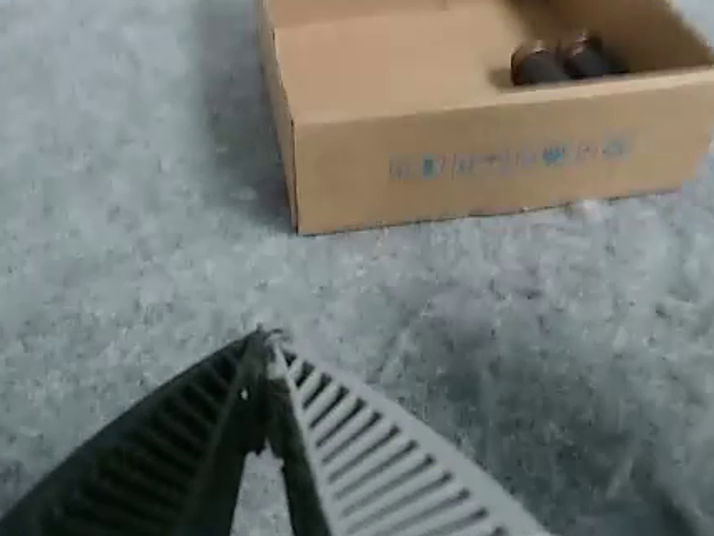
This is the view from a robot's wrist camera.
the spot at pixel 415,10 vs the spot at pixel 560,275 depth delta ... 111mm.
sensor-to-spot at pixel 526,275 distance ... 261mm.
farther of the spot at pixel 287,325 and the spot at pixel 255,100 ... The spot at pixel 255,100.
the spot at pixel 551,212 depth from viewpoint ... 282mm.
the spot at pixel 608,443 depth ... 219mm.
